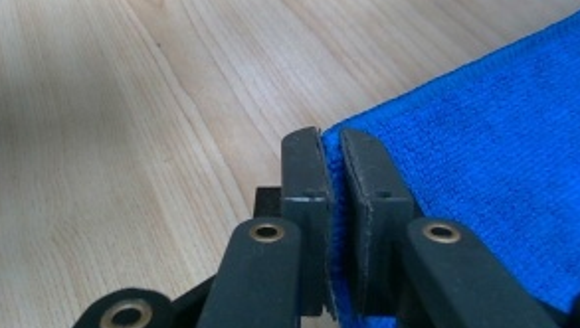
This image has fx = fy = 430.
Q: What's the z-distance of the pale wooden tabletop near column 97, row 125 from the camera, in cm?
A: around 18.0 cm
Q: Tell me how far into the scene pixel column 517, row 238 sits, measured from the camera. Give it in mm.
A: around 136 mm
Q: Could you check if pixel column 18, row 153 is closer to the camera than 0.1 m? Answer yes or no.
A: no
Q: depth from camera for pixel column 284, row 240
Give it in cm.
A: around 6.9 cm
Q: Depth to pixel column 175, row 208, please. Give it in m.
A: around 0.160 m
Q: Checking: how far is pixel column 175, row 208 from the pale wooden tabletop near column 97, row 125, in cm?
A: around 5.4 cm
